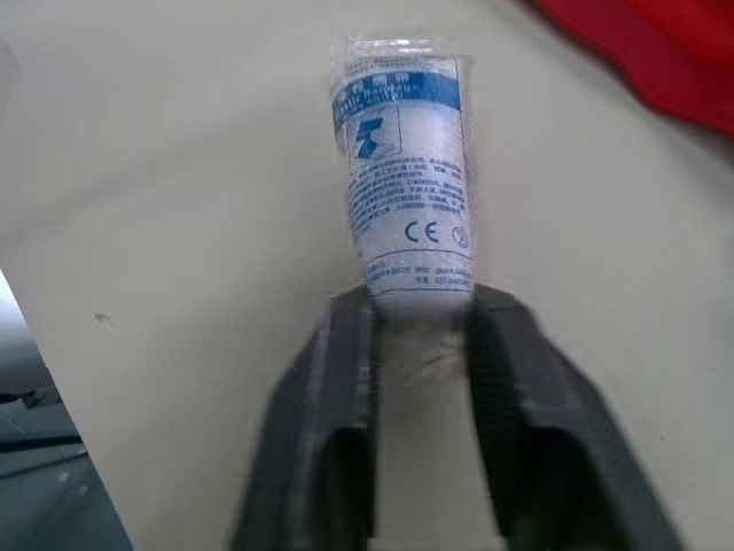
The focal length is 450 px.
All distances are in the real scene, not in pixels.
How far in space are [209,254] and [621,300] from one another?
0.106 meters

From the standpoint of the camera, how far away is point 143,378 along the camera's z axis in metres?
0.104

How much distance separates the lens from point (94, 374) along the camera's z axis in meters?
0.104

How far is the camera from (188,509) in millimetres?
89

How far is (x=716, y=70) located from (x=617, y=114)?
0.036 m

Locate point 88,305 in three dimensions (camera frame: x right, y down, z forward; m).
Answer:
(-0.071, 0.009, 0.113)

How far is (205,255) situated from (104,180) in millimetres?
43

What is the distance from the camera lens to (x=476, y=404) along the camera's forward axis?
0.076m

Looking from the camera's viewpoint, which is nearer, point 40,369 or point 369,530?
point 369,530

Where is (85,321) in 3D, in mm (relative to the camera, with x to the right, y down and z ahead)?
(-71, 13, 111)

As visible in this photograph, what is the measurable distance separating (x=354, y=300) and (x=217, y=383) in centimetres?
4.0

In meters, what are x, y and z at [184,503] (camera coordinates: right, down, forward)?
(-0.038, 0.047, 0.090)

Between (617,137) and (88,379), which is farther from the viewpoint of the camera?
(617,137)

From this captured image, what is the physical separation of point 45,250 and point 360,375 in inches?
4.14

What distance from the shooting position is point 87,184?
5.13 inches

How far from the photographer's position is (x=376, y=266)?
90 mm

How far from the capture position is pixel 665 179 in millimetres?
131

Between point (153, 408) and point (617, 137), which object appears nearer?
point (153, 408)

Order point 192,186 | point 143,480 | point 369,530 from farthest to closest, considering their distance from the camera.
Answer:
point 192,186 > point 143,480 > point 369,530

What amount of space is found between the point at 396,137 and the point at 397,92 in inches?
0.44

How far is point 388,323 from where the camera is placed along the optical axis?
0.087 m

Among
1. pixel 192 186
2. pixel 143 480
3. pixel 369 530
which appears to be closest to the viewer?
pixel 369 530

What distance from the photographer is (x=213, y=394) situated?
3.95 inches
